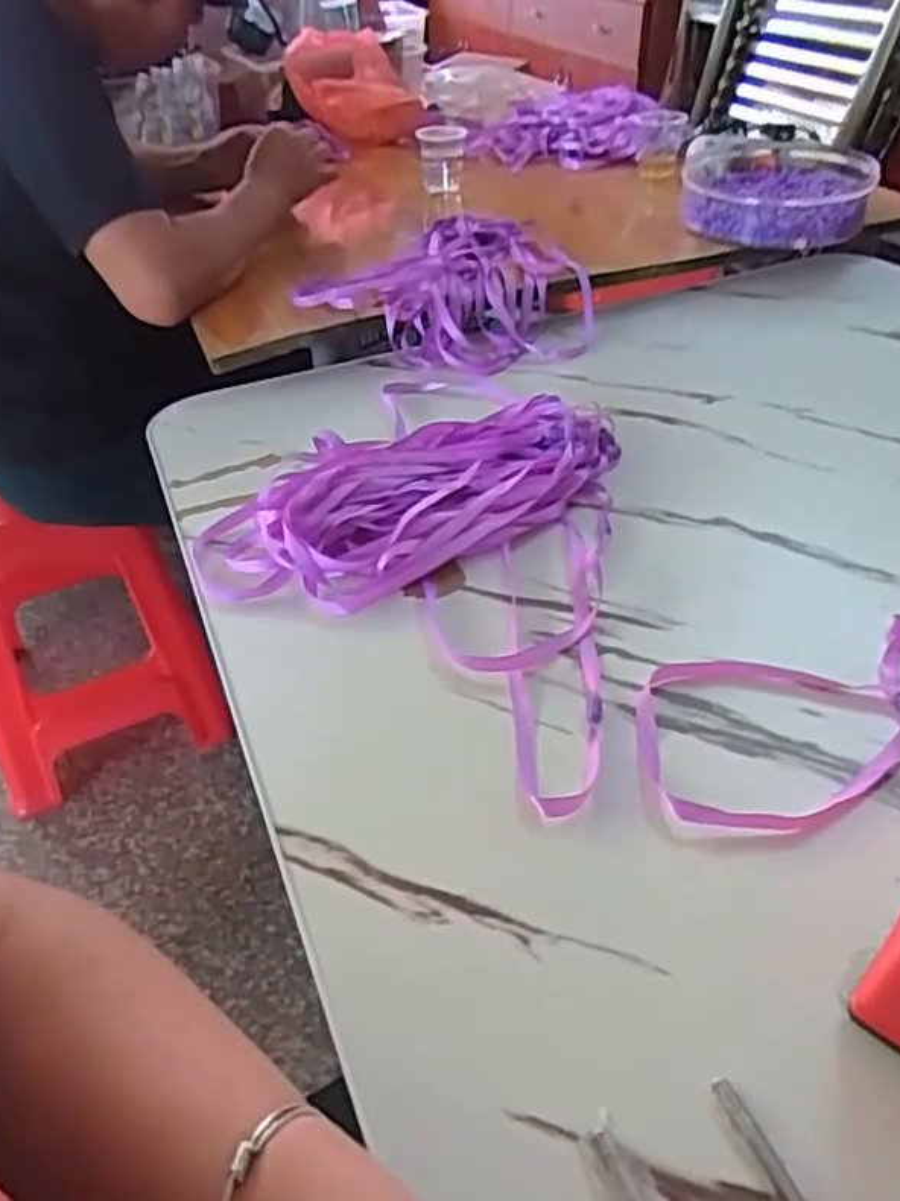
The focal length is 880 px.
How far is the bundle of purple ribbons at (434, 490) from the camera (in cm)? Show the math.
Edges: (207, 587), (599, 414)
True size ≈ 31.0 cm
Size in the image = √((599 − 207)² + (587 − 414)²) = 428 px
Distance = focal length × true size / size in the image = 880 × 31.0 / 428 = 63.7 cm
